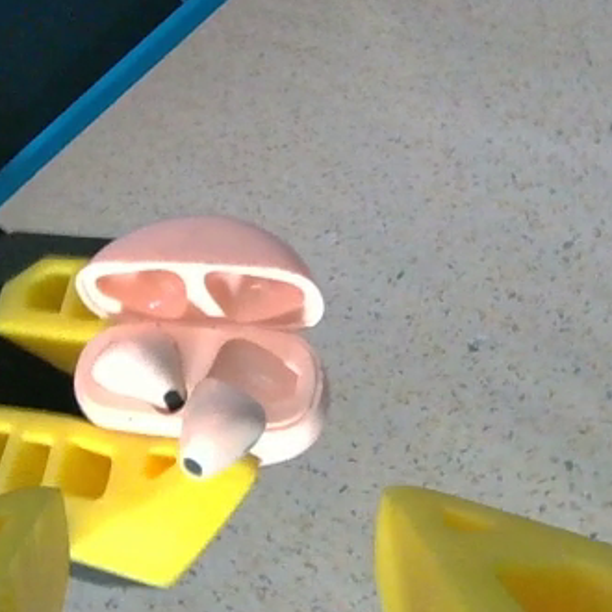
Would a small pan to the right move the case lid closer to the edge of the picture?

yes

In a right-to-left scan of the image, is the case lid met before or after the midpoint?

after

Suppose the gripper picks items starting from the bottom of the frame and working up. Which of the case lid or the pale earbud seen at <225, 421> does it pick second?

the case lid

